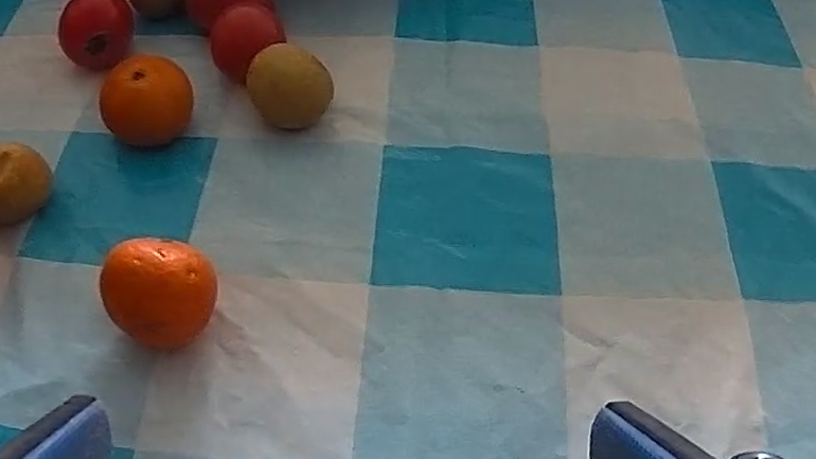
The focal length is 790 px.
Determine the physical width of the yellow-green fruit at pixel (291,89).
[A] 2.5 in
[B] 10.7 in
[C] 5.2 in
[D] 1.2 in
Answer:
[D] 1.2 in
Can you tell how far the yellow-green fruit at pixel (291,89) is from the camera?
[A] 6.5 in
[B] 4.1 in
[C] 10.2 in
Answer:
[C] 10.2 in
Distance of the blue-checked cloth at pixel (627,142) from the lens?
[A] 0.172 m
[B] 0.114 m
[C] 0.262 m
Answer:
[C] 0.262 m
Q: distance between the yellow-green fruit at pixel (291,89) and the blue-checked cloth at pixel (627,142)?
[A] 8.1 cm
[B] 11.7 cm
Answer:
[B] 11.7 cm
